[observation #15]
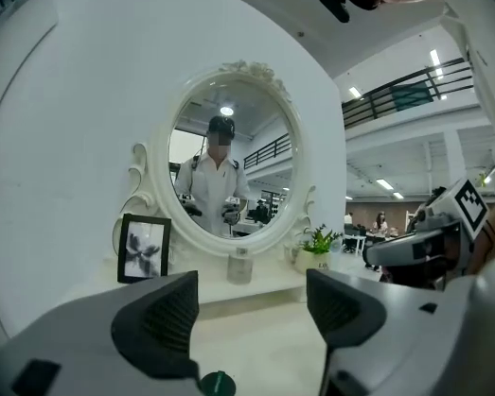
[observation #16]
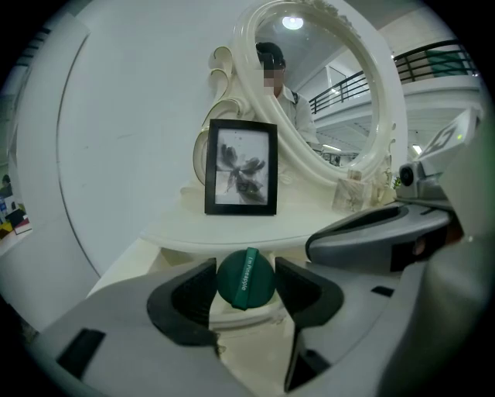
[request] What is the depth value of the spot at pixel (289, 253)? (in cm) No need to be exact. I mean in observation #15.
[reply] 49 centimetres
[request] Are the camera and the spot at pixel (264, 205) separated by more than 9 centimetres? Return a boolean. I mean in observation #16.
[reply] True
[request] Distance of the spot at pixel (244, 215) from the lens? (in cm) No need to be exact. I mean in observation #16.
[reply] 18 centimetres
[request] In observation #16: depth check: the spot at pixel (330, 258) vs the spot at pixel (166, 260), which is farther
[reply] The spot at pixel (166, 260)
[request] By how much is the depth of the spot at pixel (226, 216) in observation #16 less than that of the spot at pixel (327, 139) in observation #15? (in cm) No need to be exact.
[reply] 49 centimetres
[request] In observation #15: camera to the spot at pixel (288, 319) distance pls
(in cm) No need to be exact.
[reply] 31 centimetres
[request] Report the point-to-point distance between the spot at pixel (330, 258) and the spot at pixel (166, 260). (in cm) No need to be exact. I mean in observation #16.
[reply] 18 centimetres
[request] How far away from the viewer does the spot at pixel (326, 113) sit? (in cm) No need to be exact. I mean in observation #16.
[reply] 276 centimetres
